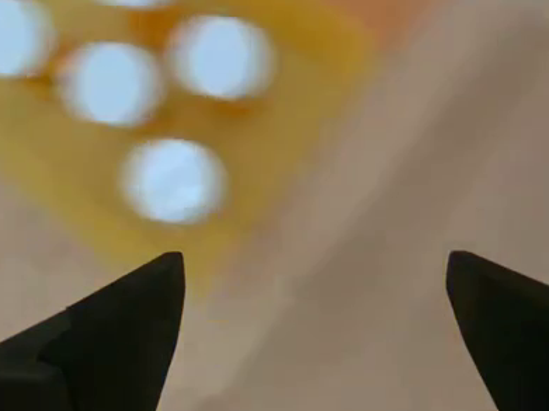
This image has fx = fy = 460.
which way to nudge the arm for the white cap near (172, 176), left or right
Answer:
left
Along the approach vector, what's the offset from the TCP to the white cap near (172, 176) (cm)? Number only.
Answer:
13.1
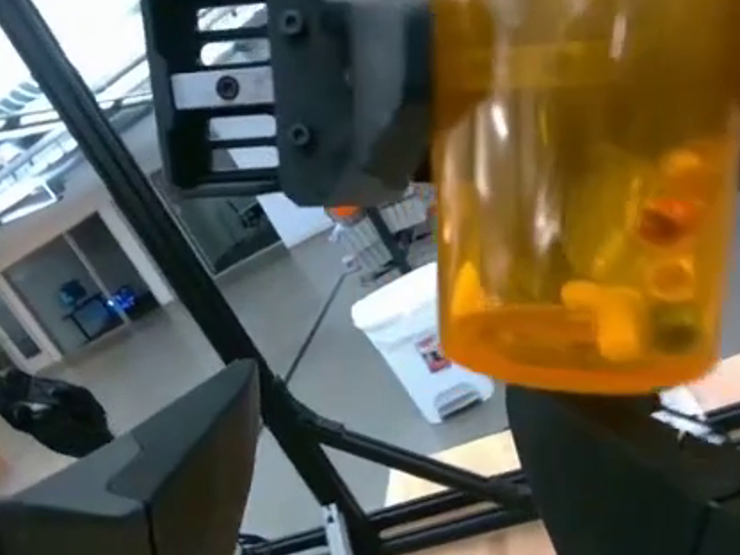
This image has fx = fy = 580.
which way to nudge the arm for the bottle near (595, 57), left or right
Answer:
right
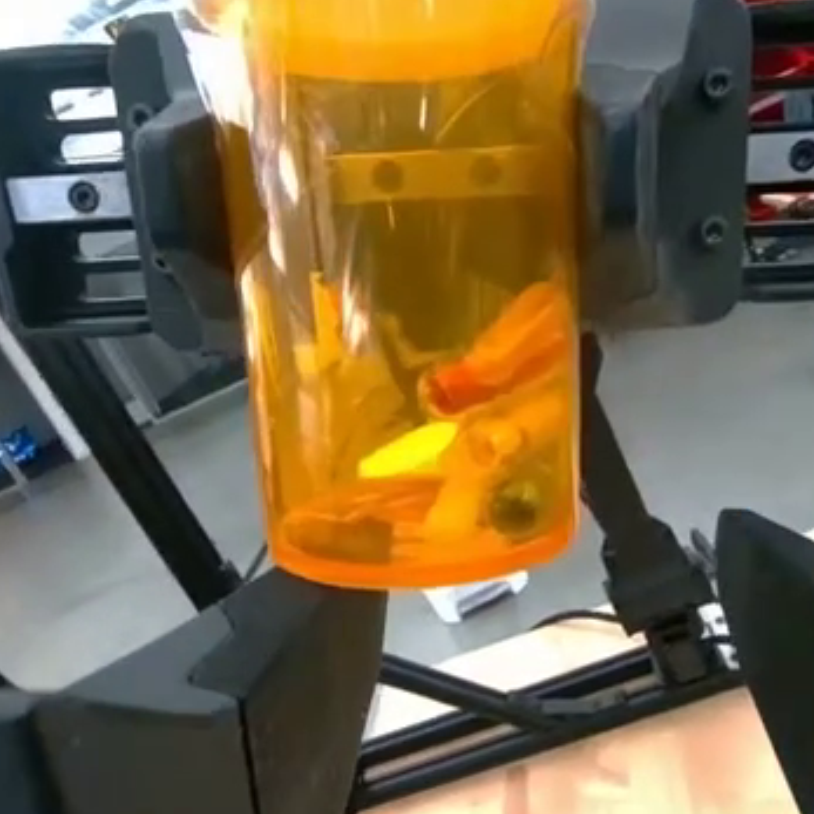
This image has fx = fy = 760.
which way to nudge the arm for the bottle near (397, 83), left or right
Answer:
left
